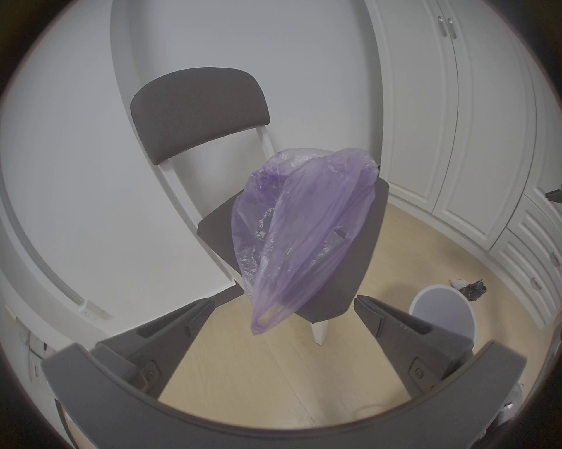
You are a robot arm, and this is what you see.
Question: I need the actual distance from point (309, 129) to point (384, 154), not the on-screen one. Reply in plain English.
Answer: The distance from point (309, 129) to point (384, 154) is 489 millimetres.

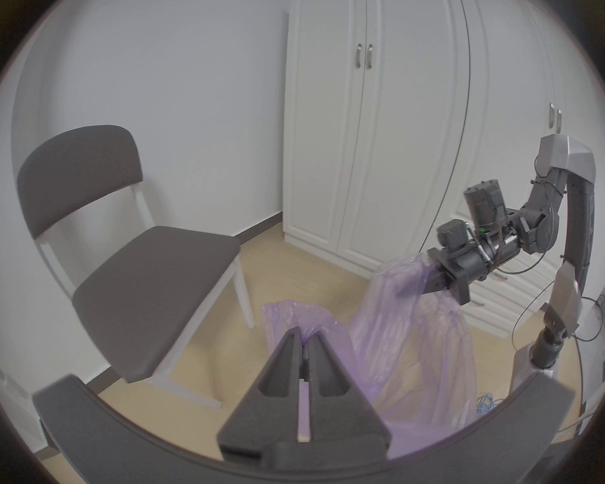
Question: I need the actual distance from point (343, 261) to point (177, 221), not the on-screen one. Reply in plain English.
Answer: The distance from point (343, 261) to point (177, 221) is 919 millimetres.

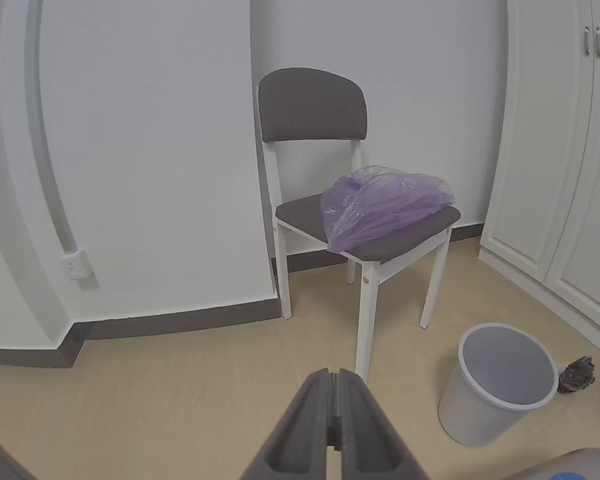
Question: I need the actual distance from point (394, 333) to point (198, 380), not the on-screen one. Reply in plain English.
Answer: The distance from point (394, 333) to point (198, 380) is 642 millimetres.

